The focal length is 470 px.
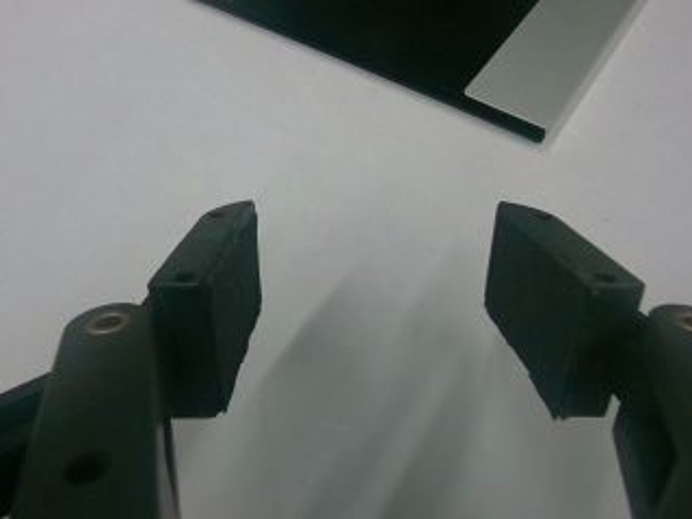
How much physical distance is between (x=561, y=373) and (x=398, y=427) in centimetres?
4.1

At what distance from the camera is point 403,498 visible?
9.9 centimetres

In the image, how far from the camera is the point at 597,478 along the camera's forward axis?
98 mm

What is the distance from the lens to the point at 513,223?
0.093m

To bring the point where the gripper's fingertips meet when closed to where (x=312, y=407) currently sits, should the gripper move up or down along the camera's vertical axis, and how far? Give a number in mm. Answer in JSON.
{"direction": "down", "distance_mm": 39}

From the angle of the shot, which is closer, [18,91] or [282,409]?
[282,409]

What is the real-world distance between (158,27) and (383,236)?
136 millimetres

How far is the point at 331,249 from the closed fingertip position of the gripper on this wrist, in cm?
2.5

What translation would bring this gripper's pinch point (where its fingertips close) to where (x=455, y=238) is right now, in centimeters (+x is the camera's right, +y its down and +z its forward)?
(2.5, -0.1, 2.3)

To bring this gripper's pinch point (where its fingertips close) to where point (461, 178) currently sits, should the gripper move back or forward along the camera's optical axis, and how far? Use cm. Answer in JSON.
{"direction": "forward", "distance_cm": 3.3}

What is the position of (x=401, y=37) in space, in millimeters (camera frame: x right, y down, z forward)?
(20, -82, 173)

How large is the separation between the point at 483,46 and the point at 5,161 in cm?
17.0

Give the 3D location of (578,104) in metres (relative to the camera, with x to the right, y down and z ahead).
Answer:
(0.076, -0.051, 0.153)

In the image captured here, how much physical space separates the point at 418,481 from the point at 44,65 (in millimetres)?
198

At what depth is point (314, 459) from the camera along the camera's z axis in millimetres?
104

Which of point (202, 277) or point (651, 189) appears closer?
point (202, 277)

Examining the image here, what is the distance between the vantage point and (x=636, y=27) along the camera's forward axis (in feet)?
0.558

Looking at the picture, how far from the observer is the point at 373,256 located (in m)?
0.129

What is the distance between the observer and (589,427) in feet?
0.339

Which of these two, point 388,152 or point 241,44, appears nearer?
point 388,152

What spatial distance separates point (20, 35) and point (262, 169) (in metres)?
0.134

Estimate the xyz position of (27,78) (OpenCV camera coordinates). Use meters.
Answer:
(-0.122, -0.069, 0.178)

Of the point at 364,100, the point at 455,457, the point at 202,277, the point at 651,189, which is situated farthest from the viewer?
the point at 364,100

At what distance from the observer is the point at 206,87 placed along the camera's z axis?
0.555 ft

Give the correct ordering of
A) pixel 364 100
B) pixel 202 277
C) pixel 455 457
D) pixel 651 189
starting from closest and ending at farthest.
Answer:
pixel 202 277
pixel 455 457
pixel 651 189
pixel 364 100

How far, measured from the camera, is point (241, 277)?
0.087m

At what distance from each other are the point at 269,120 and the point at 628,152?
0.114 m
